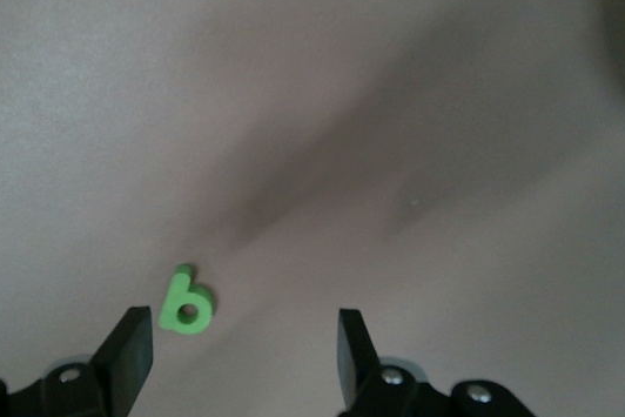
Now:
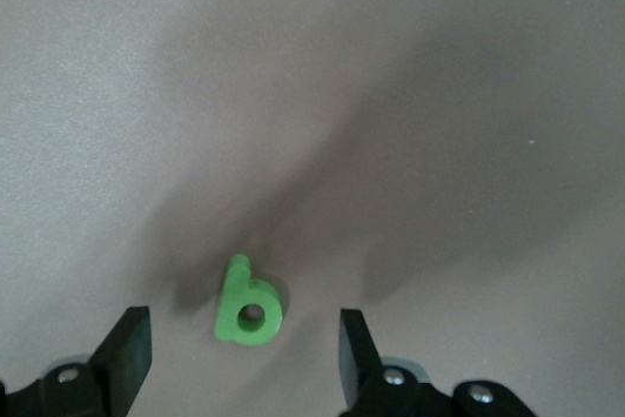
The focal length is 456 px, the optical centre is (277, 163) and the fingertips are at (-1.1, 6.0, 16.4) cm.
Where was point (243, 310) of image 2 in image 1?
[182, 307]
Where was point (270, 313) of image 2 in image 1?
[203, 311]
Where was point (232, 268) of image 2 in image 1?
[176, 275]
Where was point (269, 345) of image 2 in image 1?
[200, 335]
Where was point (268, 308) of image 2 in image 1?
[201, 307]
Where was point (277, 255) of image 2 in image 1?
[214, 266]
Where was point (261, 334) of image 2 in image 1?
[194, 326]
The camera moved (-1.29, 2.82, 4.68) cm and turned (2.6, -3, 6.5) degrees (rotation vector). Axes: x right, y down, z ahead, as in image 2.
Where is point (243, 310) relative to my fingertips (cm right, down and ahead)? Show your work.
Same point in image 1: (182, 307)
Lens distortion: small
With the camera's turn undone = (182, 307) rotated by (-2.6, 3, -6.5) degrees = (223, 337)
Shift in y = 337 - 310 = 27 px
Pixels from centre = 337 - 163 = 174 px
Depth = (focal length * move down - pixels from centre * move ahead) / shift = (456 * 2.82 - 174 * 4.68) / 27 = (1285.92 - 814.32) / 27 = 471.6 / 27 = 17.5 cm
Right of the camera = (x - centre x) * depth / focal length = (243 - 277) * 17.5 / 456 = -1.3 cm
Down from the camera = (y - centre y) * depth / focal length = (310 - 163) * 17.5 / 456 = 5.6 cm
From the fingertips = (right, down, depth) - fingertips = (-1.3, 5.6, 17.5) - (-1.1, 6.0, 16.4) = (-0.2, -0.4, 1.1) cm
Is that point where the fingertips would close? maybe
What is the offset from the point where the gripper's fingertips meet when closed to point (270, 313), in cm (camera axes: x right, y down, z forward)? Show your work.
Same point in image 1: (203, 311)
Lens distortion: small
With the camera's turn undone = (203, 311) rotated by (-2.6, 3, -6.5) degrees = (245, 339)
Shift in y = 339 - 313 = 26 px
Pixels from centre = 339 - 163 = 176 px
Depth = (focal length * move down - pixels from centre * move ahead) / shift = (456 * 2.82 - 176 * 4.68) / 26 = (1285.92 - 823.68) / 26 = 462.24 / 26 = 17.8 cm
Right of the camera = (x - centre x) * depth / focal length = (270 - 277) * 17.8 / 456 = -0.3 cm
Down from the camera = (y - centre y) * depth / focal length = (313 - 163) * 17.8 / 456 = 5.9 cm
From the fingertips = (right, down, depth) - fingertips = (-0.3, 5.9, 17.8) - (-1.1, 6.0, 16.4) = (0.8, -0.1, 1.4) cm
Is that point where the fingertips would close? no
